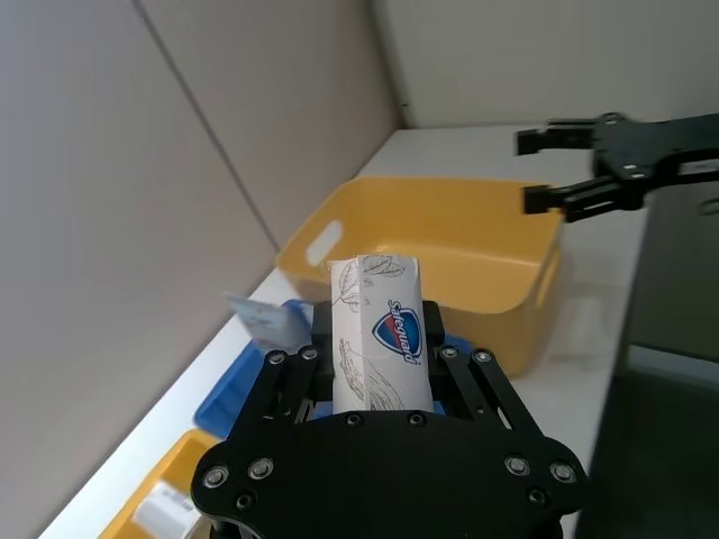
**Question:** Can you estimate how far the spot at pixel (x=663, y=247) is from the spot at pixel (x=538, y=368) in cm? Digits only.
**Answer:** 57.6

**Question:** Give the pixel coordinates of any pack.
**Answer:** (x=380, y=331)

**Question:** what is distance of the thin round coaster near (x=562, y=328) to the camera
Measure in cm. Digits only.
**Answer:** No thin round coaster in this image

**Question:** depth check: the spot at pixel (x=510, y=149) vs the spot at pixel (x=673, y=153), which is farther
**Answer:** spot at pixel (x=510, y=149)

